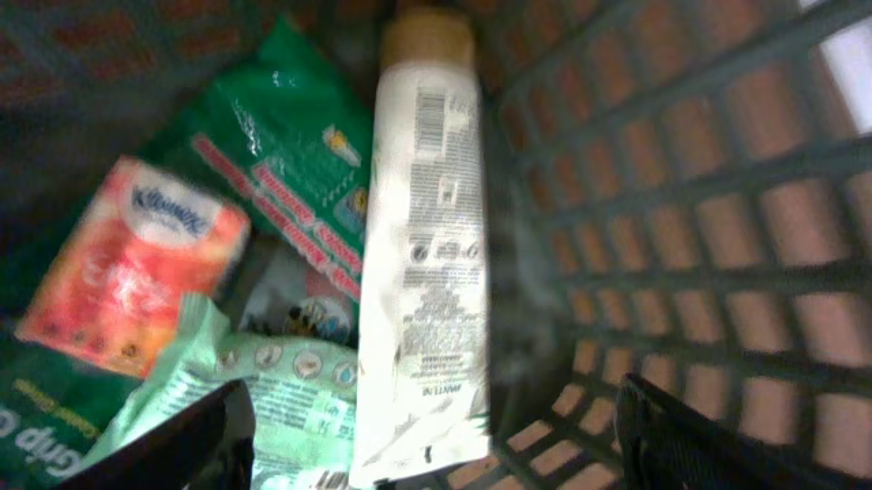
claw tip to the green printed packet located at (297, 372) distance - 11 cm
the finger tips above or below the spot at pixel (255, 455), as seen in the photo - above
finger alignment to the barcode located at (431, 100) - 0 cm left, then 4 cm up
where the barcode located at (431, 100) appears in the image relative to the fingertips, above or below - above
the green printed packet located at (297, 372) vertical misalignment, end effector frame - 6 cm down
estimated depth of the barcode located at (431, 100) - 20 cm
